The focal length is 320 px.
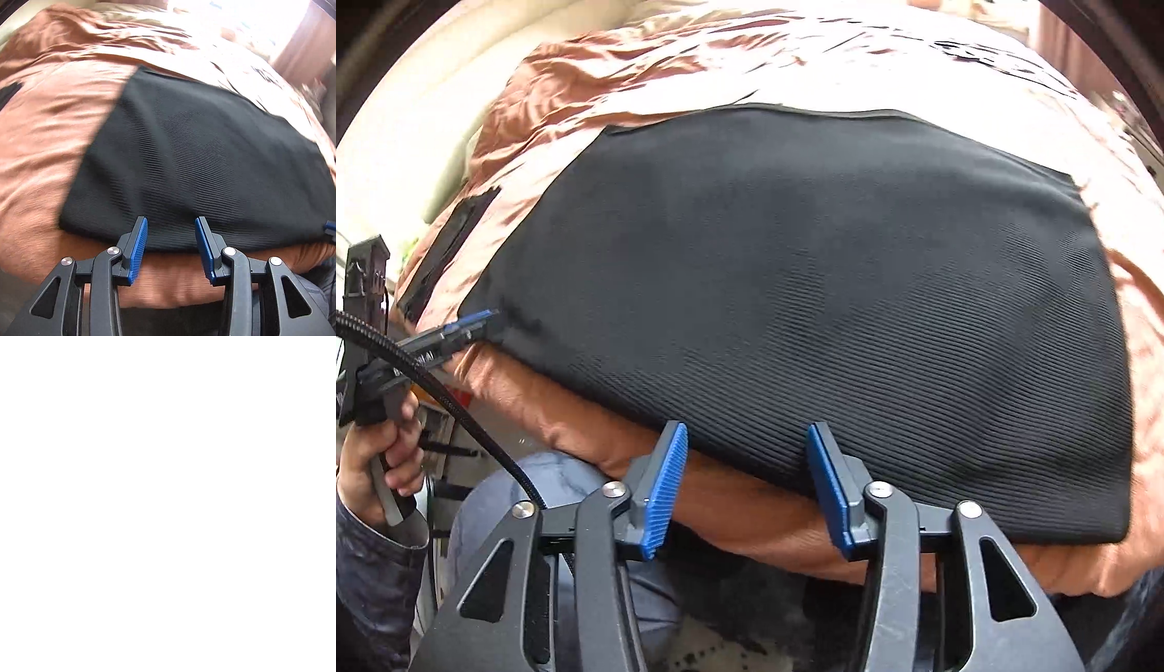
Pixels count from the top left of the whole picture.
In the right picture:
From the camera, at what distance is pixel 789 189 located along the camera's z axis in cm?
19.3

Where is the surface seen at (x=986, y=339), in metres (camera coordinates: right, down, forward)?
(0.113, -0.005, 0.126)

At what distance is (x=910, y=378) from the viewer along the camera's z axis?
12.4 centimetres

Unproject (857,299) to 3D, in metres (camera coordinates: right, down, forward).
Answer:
(0.053, -0.025, 0.151)

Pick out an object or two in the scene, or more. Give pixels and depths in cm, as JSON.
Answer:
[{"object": "black ribbed garment", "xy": [800, 290], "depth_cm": 15.8}]

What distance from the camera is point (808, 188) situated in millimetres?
192

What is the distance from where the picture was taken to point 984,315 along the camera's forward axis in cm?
13.2

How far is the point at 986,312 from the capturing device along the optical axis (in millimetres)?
133

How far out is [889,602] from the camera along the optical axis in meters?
0.04

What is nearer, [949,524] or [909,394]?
[949,524]

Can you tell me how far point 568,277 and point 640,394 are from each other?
0.11 m

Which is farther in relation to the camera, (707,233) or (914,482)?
(707,233)

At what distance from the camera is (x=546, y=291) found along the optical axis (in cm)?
19.2

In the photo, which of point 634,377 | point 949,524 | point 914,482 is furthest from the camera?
point 634,377

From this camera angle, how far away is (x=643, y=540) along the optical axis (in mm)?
65

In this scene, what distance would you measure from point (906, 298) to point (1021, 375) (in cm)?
7.0

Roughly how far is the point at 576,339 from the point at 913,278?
186 mm

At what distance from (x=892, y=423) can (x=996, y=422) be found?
0.05 meters
